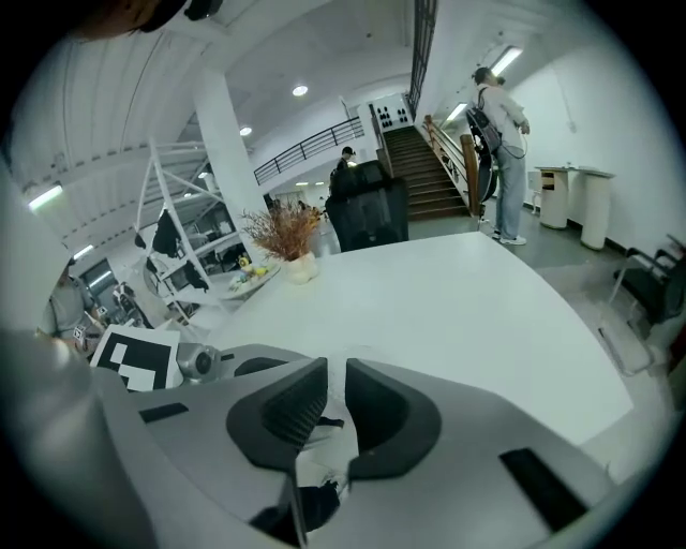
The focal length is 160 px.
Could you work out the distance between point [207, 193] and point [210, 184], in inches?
Around 5.7 in
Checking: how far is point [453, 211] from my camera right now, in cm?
Around 212.2 cm
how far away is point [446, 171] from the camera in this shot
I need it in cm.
Around 248.8 cm
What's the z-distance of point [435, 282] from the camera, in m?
Around 0.315 m
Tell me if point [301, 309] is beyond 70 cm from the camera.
No
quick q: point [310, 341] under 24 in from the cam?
Yes
